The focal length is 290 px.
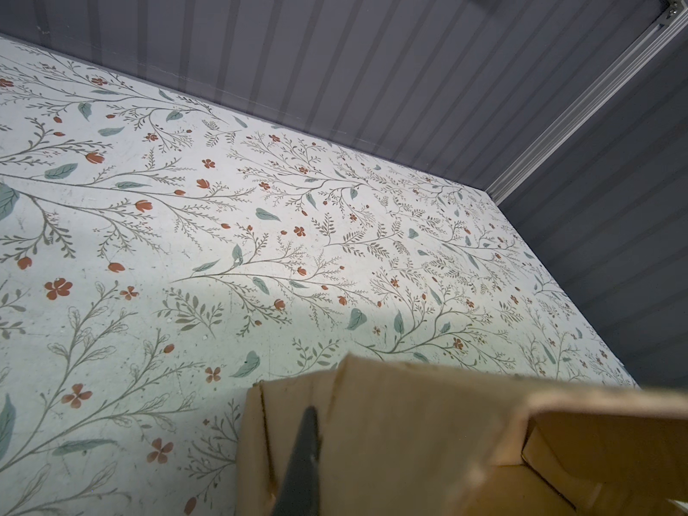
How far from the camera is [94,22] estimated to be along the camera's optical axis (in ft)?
1.194

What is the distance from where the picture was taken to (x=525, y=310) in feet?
1.728

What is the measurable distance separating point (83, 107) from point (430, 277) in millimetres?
490

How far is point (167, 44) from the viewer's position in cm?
40.7

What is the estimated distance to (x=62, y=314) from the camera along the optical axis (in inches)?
7.46

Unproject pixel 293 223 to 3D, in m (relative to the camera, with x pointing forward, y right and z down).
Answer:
(0.370, -0.066, -0.042)

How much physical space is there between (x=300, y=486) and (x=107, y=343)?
0.682ft

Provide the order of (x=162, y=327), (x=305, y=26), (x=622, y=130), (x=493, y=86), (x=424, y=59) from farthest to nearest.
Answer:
1. (x=622, y=130)
2. (x=493, y=86)
3. (x=424, y=59)
4. (x=305, y=26)
5. (x=162, y=327)

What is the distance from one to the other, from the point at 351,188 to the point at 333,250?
0.154 meters

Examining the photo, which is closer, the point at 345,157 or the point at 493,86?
the point at 345,157

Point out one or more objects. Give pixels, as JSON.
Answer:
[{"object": "cardboard", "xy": [419, 425]}]

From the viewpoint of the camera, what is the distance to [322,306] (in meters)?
0.313

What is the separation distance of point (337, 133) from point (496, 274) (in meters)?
0.398

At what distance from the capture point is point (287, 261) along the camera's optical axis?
0.326 metres

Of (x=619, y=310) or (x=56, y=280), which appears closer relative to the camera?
(x=56, y=280)

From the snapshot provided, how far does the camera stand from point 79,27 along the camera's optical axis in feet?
1.189

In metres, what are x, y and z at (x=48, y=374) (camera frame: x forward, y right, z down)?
(0.168, -0.189, 0.070)

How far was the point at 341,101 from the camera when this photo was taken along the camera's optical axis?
1.825 feet
